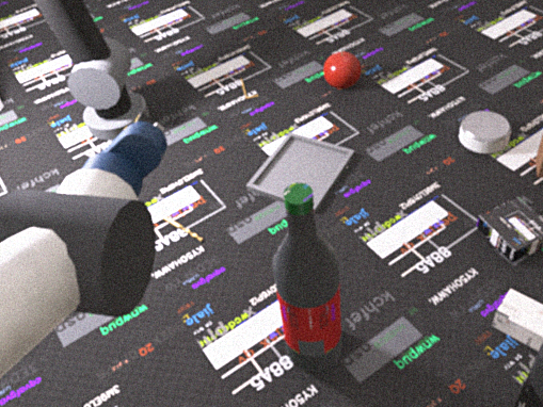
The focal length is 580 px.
(1) Less than 200 centimetres between the lens and pixel (209,164)?
(1) No
(2) Yes
Solution: (2)
(2) What distance is there between the tray at (301,166) and the can at (484,132)?
(1) 7 centimetres
(2) 12 centimetres
(3) 33 centimetres
(4) 20 centimetres
Solution: (3)
(3) what is distance of pixel (506,256) to the camera
(1) 87 centimetres
(2) 19 centimetres
(3) 41 centimetres
Solution: (1)
(4) What is the distance between the camera and the tray at (301,166)?
(1) 48 centimetres
(2) 104 centimetres
(3) 22 centimetres
Solution: (2)
(5) Depth estimate for the can at (484,132), please.
(1) 101 centimetres
(2) 48 centimetres
Solution: (1)
(6) Taking 200 centimetres as the threshold, is pixel (526,79) beyond it from the camera?
(1) Yes
(2) No
Solution: (2)
(7) I'd like the distance from the camera to pixel (537,344).
(1) 35 centimetres
(2) 76 centimetres
(3) 352 centimetres
(4) 163 centimetres
Solution: (2)
